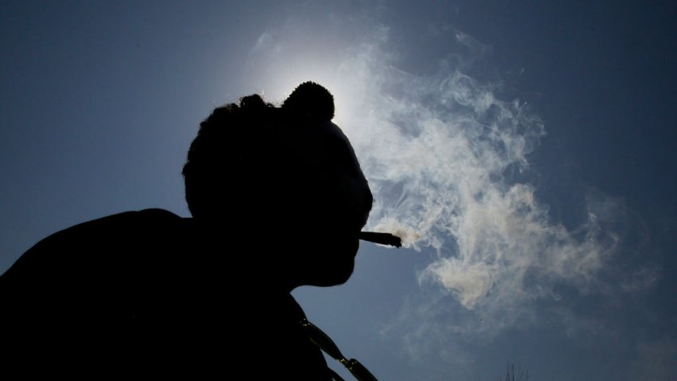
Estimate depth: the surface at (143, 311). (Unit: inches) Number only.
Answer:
13.8
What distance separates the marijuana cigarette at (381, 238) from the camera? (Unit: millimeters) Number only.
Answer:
504
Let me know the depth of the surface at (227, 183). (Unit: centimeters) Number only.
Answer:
48.5
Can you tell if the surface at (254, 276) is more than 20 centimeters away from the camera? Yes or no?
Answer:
Yes.
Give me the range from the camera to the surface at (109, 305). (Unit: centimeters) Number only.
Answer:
33.1
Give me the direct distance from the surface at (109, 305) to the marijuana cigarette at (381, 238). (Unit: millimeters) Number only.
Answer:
281
